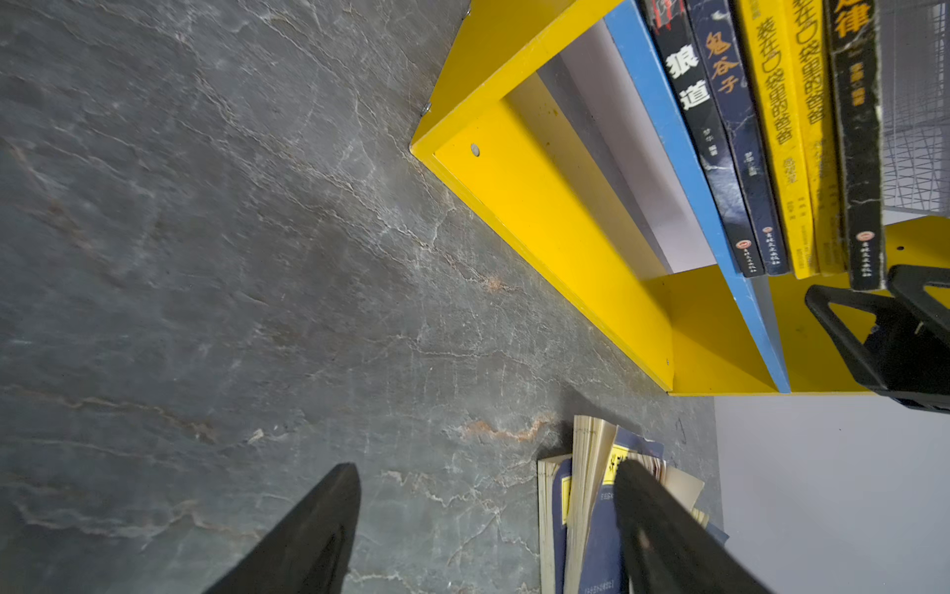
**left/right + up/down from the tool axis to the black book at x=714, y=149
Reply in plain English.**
Relative to where the gripper currently aims, the black book at x=714, y=149 lies 12.8 cm right and 7.1 cm up.

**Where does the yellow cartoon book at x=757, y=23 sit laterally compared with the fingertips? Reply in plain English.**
The side offset from the fingertips to the yellow cartoon book at x=757, y=23 works out to 11.2 cm right.

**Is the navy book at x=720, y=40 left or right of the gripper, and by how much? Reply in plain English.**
The side-to-side move that centers the gripper on the navy book at x=720, y=40 is 10.5 cm right.

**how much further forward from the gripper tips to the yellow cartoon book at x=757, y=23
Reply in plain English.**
To be level with the yellow cartoon book at x=757, y=23, the gripper must still advance 10.1 cm.

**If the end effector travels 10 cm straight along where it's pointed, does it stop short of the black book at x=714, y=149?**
yes

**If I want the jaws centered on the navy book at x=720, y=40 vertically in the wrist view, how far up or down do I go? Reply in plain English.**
The up/down move of the end effector in its own frame that lines it up with the navy book at x=720, y=40 is 11.4 cm up.

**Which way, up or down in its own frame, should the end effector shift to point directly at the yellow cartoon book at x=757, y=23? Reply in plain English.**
In the tool frame, pointing straight at the yellow cartoon book at x=757, y=23 requires the gripper to move up.

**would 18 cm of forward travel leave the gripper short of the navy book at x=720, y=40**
no

